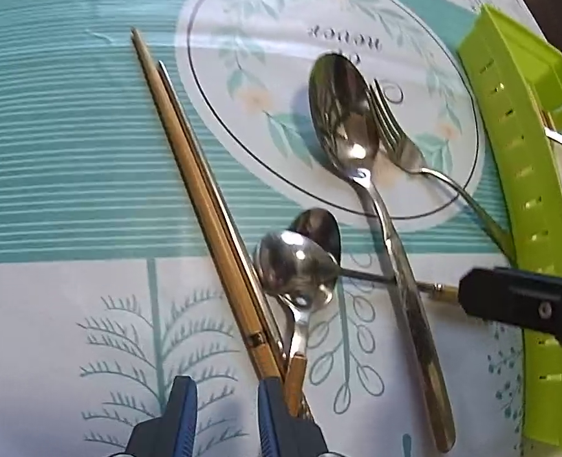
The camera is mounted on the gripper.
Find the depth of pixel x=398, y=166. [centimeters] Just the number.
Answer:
20.8
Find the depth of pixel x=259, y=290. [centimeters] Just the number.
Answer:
15.8
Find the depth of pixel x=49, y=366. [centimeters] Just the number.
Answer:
12.7
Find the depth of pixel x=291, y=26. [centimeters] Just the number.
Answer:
21.7
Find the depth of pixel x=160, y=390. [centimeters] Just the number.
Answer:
13.8
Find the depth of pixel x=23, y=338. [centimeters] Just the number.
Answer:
12.6
